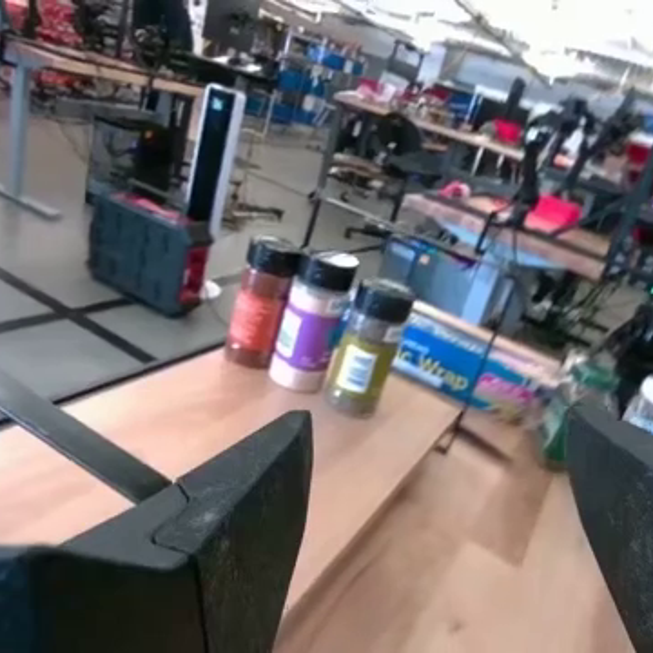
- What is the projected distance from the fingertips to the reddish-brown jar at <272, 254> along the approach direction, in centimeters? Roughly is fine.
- approx. 35 centimetres
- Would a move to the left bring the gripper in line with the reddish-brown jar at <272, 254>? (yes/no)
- yes
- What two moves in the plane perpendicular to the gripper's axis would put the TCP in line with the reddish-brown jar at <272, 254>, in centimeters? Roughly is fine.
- left 9 centimetres, down 4 centimetres
